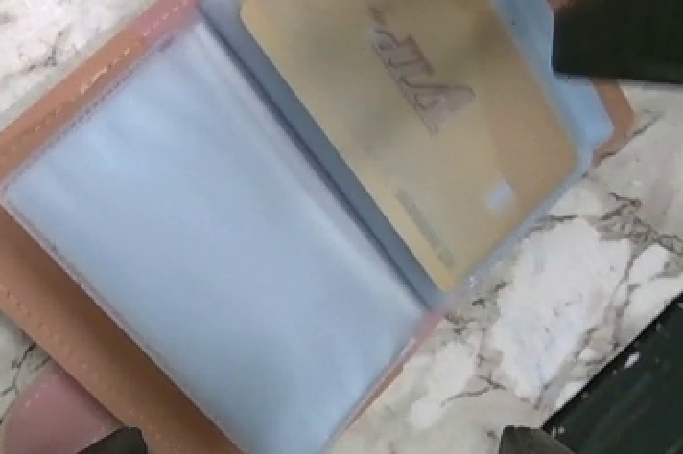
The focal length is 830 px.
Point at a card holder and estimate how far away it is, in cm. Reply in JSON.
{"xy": [165, 217], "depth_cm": 17.2}
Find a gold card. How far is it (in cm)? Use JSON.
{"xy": [375, 23], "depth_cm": 19.1}
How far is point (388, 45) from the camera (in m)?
0.19
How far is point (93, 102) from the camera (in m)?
0.17
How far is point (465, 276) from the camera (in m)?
0.22
